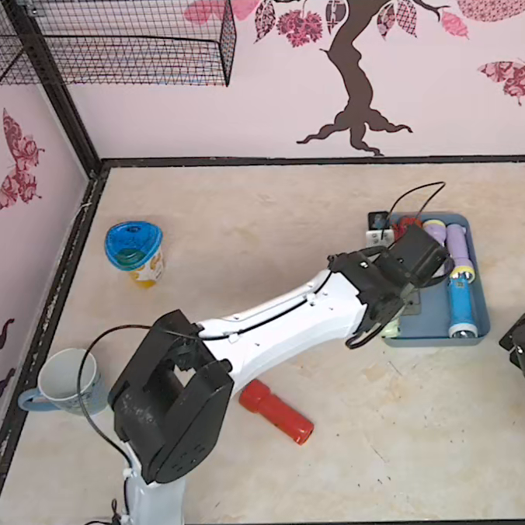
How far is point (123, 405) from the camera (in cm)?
50.2
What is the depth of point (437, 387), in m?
0.916
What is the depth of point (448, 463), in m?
0.839
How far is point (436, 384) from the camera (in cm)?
92.1
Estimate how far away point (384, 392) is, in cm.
90.8
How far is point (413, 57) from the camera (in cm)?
110.6
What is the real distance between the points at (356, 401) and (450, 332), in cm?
19.3
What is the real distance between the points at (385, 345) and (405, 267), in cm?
32.6
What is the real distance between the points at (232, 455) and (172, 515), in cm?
23.6
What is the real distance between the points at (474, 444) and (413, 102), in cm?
67.6
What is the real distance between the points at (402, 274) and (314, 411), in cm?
34.5
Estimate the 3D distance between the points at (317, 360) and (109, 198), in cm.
58.7
